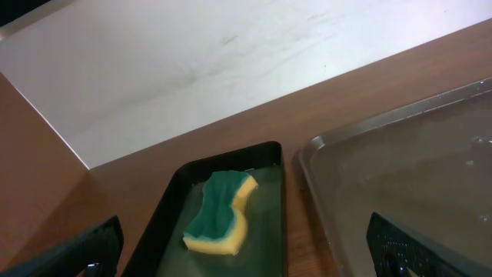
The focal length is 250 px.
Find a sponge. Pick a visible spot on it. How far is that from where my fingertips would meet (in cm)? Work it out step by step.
Where the fingertips would meet: pixel (244, 227), depth ≈ 9.5 cm
Sponge: pixel (216, 231), depth ≈ 30.0 cm
Forward = object depth - fingertip depth = 30.0 - 9.5 = 20.5 cm
Right of the fingertips ≈ -3.6 cm
Down from the fingertips ≈ 7.7 cm
Distance = √(forward² + right² + down²) = √(20.5² + (-3.6)² + 7.7²) = 22.2 cm
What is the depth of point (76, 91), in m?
0.597
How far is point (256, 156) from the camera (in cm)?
40.1
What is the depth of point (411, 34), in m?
0.551
